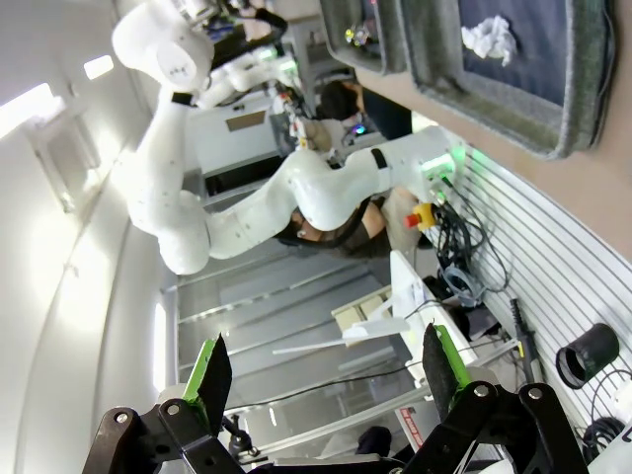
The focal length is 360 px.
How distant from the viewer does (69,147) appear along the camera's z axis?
243.6 centimetres

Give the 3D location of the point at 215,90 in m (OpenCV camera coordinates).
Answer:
(-0.624, -0.987, 2.081)

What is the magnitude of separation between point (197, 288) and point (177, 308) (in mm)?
478

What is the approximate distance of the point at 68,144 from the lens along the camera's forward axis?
243.3cm

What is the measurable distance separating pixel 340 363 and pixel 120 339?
1.951 meters

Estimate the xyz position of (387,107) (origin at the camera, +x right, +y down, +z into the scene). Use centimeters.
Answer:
(32.0, -61.2, 148.5)

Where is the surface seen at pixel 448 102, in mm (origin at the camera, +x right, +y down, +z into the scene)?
(176, -190, 427)

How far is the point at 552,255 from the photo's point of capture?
0.587 meters

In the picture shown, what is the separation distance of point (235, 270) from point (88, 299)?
83.20 inches

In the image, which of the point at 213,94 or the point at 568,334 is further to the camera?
the point at 213,94

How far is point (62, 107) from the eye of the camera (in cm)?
242.4

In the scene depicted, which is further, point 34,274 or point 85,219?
point 85,219

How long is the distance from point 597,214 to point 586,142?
0.093 m

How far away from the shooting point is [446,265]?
984 mm

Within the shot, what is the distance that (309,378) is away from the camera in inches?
124.93

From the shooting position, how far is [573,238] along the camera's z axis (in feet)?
1.709

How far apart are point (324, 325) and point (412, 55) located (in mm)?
3302

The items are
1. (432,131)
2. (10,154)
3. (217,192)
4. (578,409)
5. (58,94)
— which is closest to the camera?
(578,409)

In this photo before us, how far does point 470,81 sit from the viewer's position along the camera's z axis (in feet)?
1.463

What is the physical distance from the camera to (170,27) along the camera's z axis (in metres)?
0.450

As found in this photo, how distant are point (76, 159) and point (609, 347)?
338.6 centimetres

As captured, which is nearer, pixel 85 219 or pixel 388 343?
pixel 85 219

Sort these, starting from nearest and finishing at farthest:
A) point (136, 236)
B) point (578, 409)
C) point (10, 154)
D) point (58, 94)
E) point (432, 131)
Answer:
point (578, 409), point (432, 131), point (10, 154), point (58, 94), point (136, 236)
